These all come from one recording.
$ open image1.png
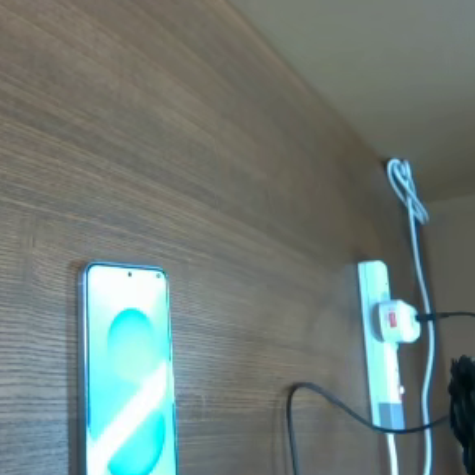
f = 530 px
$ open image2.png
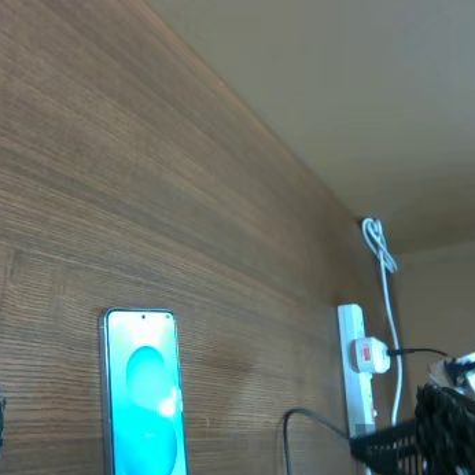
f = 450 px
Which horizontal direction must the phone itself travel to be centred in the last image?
Right
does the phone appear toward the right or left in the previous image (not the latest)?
Left
